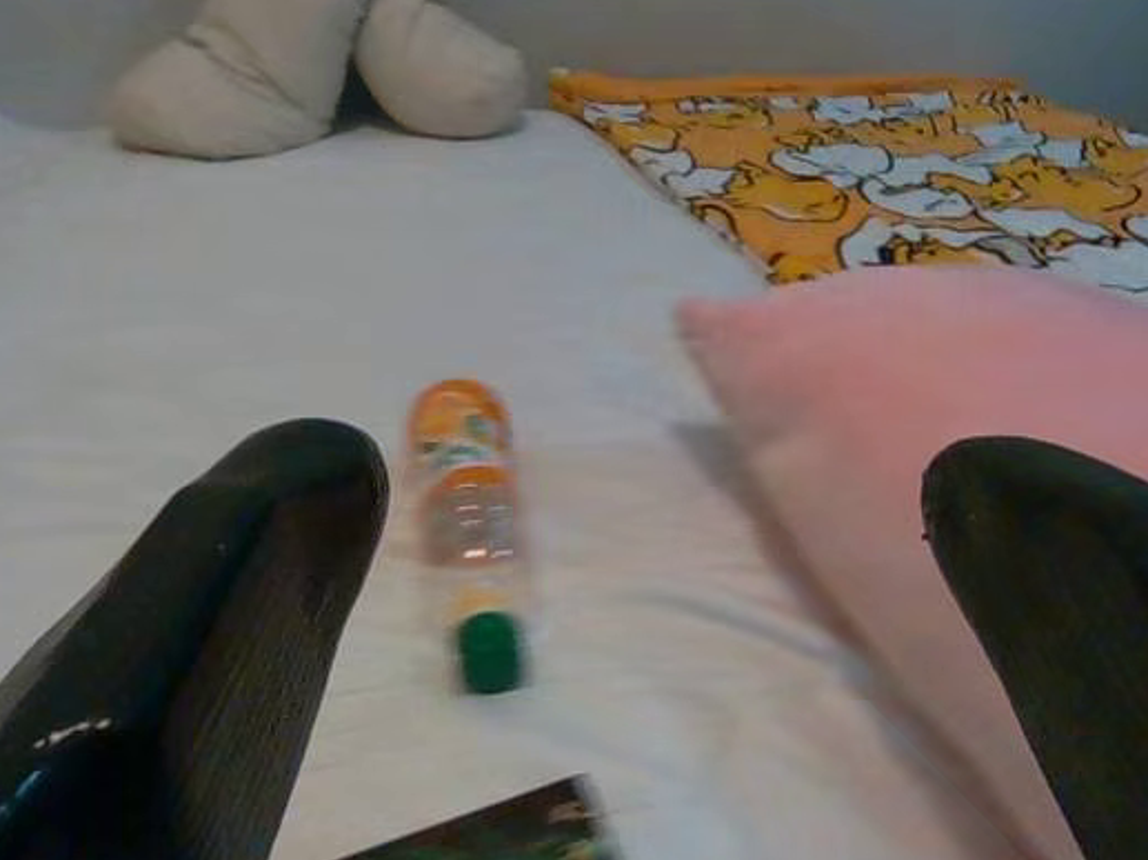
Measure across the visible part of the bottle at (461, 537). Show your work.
Physical size: about 4.6 cm
Edge pixels: (423, 542), (515, 532)
Size in the image = sqrt((515 - 423)^2 + (542 - 532)^2) = 93 px
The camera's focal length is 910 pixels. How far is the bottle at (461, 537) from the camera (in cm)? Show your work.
Distance = focal length * physical size / size in the image = 910 * 4.6 / 93 = 45.0 cm
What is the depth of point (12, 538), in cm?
43.6
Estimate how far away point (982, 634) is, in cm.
9.6
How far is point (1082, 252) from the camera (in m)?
0.793
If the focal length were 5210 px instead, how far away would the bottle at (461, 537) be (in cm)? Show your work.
Distance = focal length * physical size / size in the image = 5210 * 4.6 / 93 = 257.7 cm
